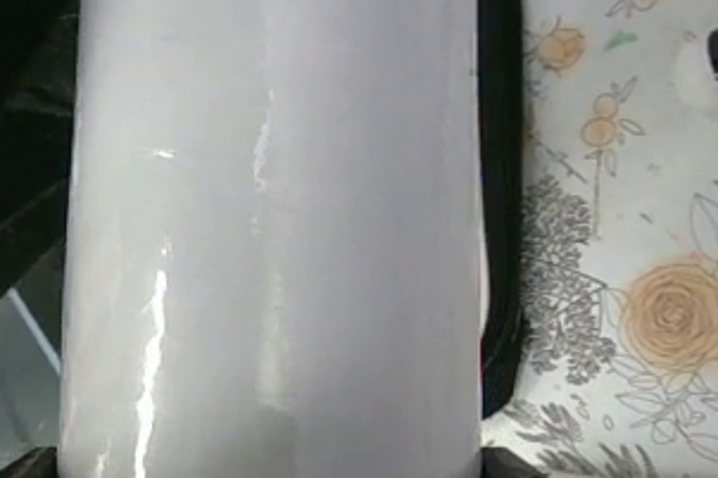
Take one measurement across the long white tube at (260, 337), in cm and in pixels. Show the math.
True span ~ 5.8 cm
Edge pixels: (65, 337), (476, 337)
Span in pixels = 476 - 65 = 411 px
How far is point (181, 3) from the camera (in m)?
0.125
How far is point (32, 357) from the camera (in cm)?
57.5
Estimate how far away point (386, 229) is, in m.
0.121
